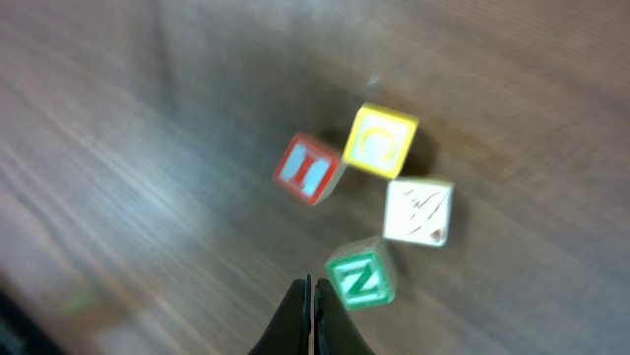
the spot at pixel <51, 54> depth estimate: 272mm
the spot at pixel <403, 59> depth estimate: 182mm
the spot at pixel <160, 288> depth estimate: 262mm
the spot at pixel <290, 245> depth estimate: 219mm
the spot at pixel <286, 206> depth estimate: 216mm
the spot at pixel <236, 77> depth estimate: 217mm
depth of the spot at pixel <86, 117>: 267mm
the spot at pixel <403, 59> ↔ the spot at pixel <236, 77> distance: 109mm
